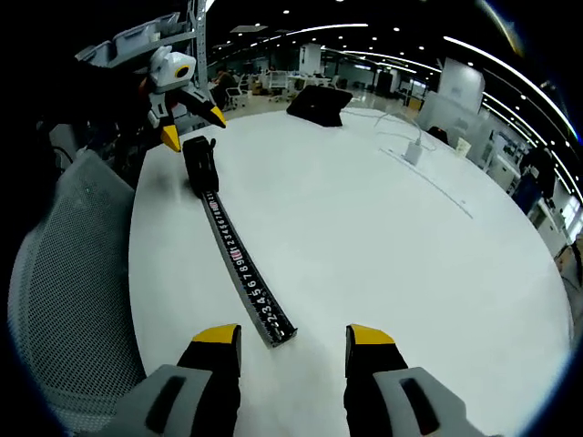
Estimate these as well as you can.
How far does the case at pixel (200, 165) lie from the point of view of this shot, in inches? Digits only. 10.3
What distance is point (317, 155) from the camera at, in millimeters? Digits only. 382
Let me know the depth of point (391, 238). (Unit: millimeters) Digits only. 232
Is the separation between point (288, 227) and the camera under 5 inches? Nope
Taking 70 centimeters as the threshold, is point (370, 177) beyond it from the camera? Nope
